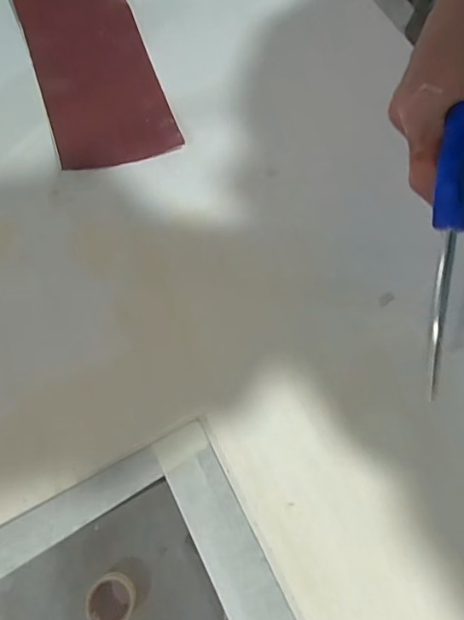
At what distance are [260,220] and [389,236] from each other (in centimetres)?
9.7

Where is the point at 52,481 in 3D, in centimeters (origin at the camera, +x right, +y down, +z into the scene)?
(-11.2, 10.5, 30.6)

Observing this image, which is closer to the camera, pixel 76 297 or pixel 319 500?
pixel 319 500

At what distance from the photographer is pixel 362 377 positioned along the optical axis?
339 millimetres

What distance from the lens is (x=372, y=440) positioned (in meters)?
0.326

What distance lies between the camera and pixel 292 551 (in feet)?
1.002

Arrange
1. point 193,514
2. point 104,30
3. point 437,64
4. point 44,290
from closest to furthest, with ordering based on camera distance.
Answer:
point 437,64 < point 193,514 < point 44,290 < point 104,30

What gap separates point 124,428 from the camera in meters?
0.321

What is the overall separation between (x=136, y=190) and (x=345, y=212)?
165 millimetres

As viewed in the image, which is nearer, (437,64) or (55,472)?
(437,64)

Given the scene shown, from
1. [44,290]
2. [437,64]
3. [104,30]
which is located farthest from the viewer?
[104,30]

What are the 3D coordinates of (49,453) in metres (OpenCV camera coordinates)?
(-0.118, 0.091, 0.313)

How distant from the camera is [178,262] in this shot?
14.10 inches

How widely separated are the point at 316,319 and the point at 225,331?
0.066m

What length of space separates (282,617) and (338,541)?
52 mm

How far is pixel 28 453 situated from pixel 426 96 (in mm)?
322

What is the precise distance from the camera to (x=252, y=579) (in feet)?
0.967

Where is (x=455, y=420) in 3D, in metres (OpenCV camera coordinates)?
(0.147, 0.072, 0.335)

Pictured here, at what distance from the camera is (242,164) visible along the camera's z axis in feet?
1.266

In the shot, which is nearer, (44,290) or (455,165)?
(455,165)

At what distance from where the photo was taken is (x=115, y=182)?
0.368 metres

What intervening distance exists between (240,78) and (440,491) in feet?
1.172

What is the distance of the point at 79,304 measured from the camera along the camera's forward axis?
1.152 ft
